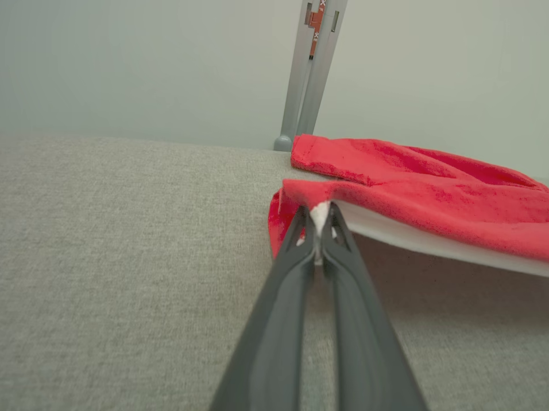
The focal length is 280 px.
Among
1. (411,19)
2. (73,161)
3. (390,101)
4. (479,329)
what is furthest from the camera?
(390,101)

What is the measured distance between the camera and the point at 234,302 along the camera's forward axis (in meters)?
0.165

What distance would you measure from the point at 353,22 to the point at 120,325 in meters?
0.576

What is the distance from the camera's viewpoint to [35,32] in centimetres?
46.1

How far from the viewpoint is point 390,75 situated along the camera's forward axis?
1.853 ft

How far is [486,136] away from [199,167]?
792 mm

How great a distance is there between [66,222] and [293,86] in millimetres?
482

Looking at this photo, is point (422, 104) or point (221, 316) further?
point (422, 104)

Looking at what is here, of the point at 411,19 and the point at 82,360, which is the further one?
the point at 411,19

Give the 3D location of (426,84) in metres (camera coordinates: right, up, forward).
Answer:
(0.342, 0.274, 0.583)

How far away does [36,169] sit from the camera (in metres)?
0.240

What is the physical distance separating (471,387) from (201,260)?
0.172 metres

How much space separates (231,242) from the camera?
199 mm

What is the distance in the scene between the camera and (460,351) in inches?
6.13

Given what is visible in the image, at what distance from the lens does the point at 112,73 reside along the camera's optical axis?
1.692 feet

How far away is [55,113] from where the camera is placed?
550 millimetres

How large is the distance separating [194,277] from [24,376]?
0.083 meters

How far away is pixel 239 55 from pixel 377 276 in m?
0.483

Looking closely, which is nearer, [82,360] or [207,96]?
[82,360]

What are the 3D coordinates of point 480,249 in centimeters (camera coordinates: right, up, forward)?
(10.4, -2.3, 13.0)

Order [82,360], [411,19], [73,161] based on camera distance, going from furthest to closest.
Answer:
[411,19] → [73,161] → [82,360]

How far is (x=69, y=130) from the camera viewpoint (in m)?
0.573

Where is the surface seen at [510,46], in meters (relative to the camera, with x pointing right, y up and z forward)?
(0.525, 0.358, 0.540)
